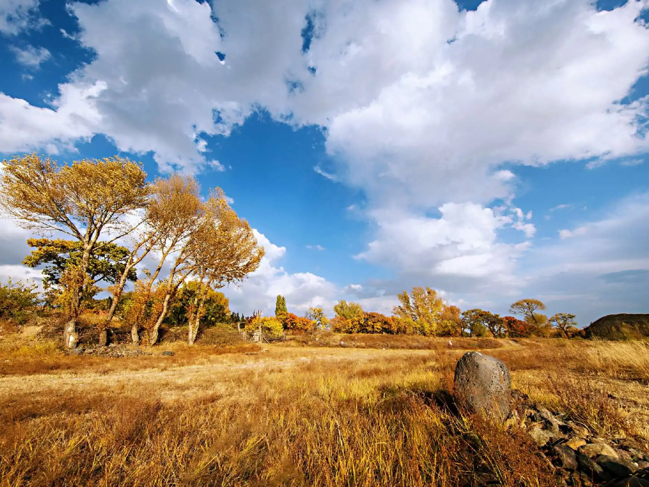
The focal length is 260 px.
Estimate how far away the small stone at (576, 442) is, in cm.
341.2
